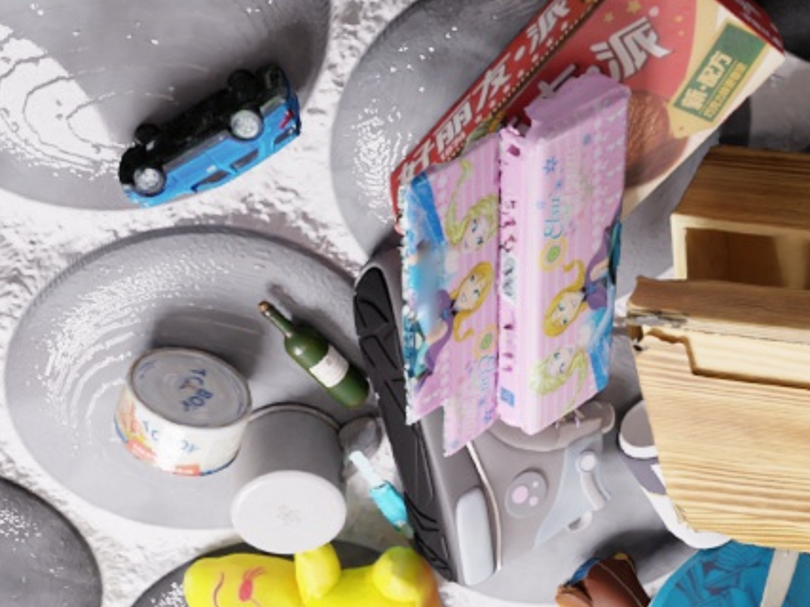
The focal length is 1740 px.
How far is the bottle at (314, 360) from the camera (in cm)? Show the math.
Opposite edges: (260, 302), (366, 402)
Actual size parallel to the image plane ≈ 9.8 cm
Apparent size = sqrt((366 - 260)^2 + (402 - 302)^2) = 146 px
Distance = focal length * actual size / apparent size = 1740 * 9.8 / 146 = 116.8 cm
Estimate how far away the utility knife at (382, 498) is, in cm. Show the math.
Opposite edges: (353, 449), (411, 535)
Actual size parallel to the image plane ≈ 7.3 cm
Apparent size = sqrt((411 - 353)^2 + (535 - 449)^2) = 104 px
Distance = focal length * actual size / apparent size = 1740 * 7.3 / 104 = 122.1 cm
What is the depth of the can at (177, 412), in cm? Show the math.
Opposite edges: (117, 410), (253, 410)
Actual size parallel to the image plane ≈ 9.0 cm
Apparent size = 253 - 117 = 136 px
Distance = focal length * actual size / apparent size = 1740 * 9.0 / 136 = 115.1 cm
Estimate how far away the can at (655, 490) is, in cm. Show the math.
Opposite edges: (625, 412), (710, 548)
Actual size parallel to the image plane ≈ 11.6 cm
Apparent size = sqrt((710 - 625)^2 + (548 - 412)^2) = 160 px
Distance = focal length * actual size / apparent size = 1740 * 11.6 / 160 = 126.2 cm
